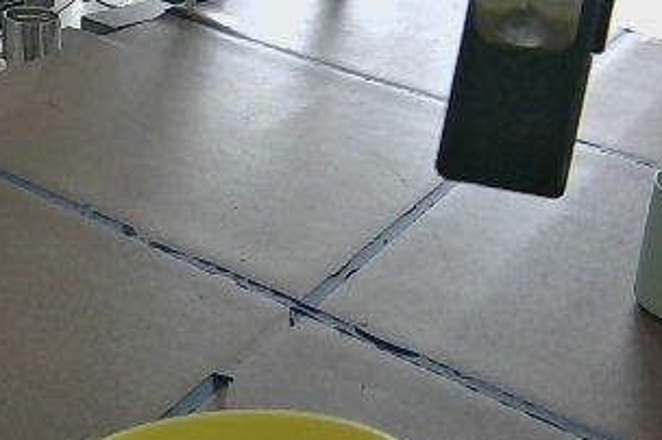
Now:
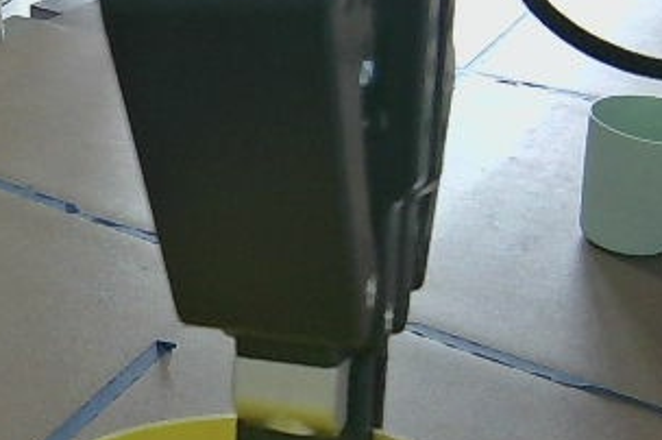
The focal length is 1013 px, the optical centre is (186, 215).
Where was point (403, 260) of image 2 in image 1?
moved
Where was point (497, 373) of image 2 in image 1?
[551, 436]
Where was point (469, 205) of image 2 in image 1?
[522, 261]
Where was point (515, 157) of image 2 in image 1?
[568, 216]
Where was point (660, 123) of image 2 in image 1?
out of view
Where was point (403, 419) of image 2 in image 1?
out of view
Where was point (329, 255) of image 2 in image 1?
moved
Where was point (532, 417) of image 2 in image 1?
out of view
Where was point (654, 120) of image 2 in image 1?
out of view
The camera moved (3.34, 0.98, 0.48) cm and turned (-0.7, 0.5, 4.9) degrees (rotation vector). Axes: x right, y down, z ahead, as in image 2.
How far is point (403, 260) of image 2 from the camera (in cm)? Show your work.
In image 1: it moved, so can't triangulate
Depth ≈ 19.2 cm
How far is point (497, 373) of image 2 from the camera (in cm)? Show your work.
In image 1: (551, 436)
Lens distortion: small
With the camera's turn undone = (551, 436) rotated by (0.7, -0.5, -4.9) degrees = (557, 391)
Parallax in x = 557 − 497 = 60 px
Pixels from centre = 557 − 186 = 371 px
Depth = (focal length × move right − pixels from centre × move ahead) ÷ parallax = (1013 × 3.34 − 371 × 0.48) ÷ 60 = (3383.42 − 178.08) ÷ 60 = 3205.34 ÷ 60 = 53.4 cm
